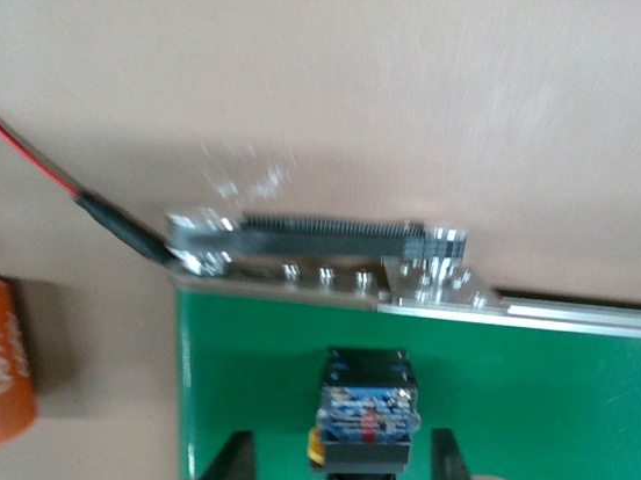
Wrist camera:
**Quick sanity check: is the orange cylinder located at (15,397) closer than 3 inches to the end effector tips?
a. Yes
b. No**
b. No

